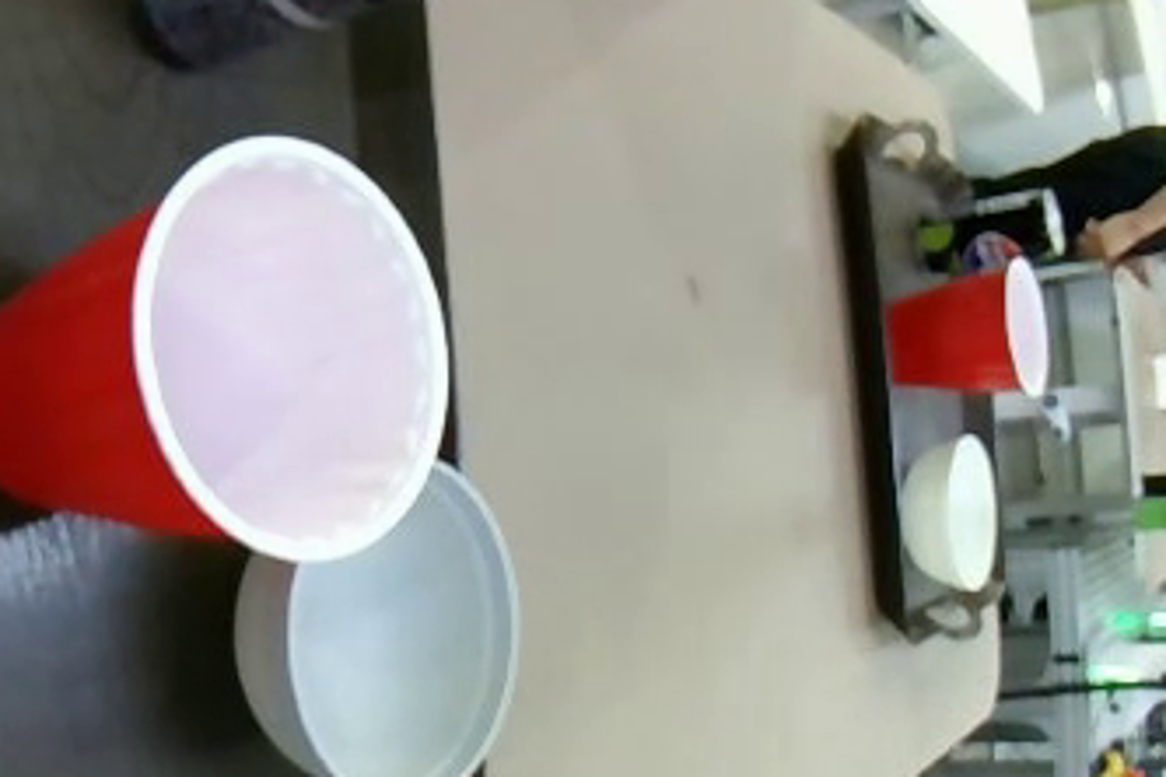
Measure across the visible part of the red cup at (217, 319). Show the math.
Physical span ≈ 9.4 cm
Opposite edges: (173, 533), (256, 139)
Apparent span = √((256 - 173)² + (533 - 139)²) = 403 px
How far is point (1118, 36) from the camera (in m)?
3.598
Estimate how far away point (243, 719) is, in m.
0.431
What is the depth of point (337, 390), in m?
0.333
